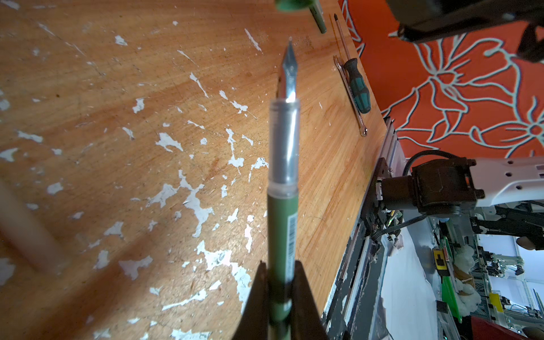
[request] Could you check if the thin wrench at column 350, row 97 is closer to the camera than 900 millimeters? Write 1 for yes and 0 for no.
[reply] 1
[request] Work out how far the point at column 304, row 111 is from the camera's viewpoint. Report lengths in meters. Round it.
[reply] Around 0.28 meters.
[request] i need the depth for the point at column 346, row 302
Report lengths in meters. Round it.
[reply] I'd say 0.27 meters.
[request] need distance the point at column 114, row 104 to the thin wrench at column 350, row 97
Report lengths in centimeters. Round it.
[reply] Roughly 40 centimeters in a straight line.
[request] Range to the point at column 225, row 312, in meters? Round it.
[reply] Estimated at 0.15 meters.
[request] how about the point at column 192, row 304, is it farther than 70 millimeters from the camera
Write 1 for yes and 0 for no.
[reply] 1
